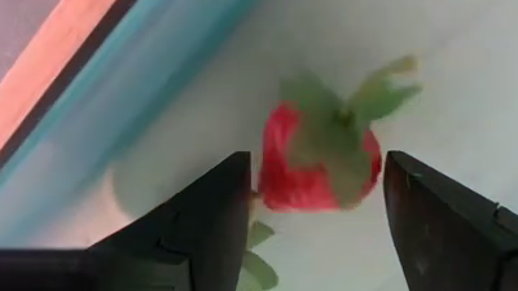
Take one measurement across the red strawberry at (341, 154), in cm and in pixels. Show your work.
True span ≈ 3.5 cm
Edges: (331, 90), (350, 206)
Apparent span = sqrt((350 - 331)^2 + (206 - 90)^2) = 118 px
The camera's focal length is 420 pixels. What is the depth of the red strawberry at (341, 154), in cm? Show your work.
Depth = focal length * true span / apparent span = 420 * 3.5 / 118 = 12.5 cm
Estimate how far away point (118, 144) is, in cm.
13.3
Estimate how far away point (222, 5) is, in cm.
12.0
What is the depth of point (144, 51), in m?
0.124
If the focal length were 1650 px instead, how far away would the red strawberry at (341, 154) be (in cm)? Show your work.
Depth = focal length * true span / apparent span = 1650 * 3.5 / 118 = 48.9 cm
